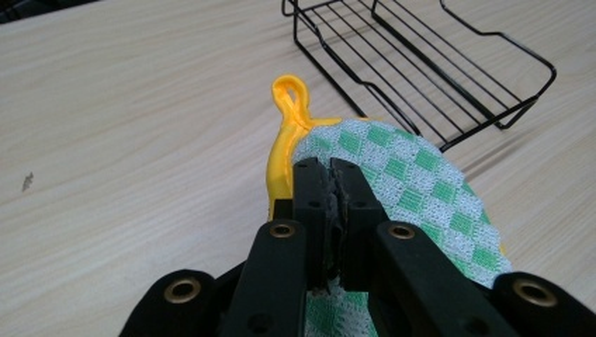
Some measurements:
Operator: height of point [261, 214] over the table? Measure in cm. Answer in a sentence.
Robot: It's 0.0 centimetres up.
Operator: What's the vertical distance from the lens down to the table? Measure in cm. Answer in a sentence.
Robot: It's 21.1 centimetres up.
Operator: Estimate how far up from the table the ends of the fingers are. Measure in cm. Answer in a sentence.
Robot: The tips are 11.0 centimetres up.
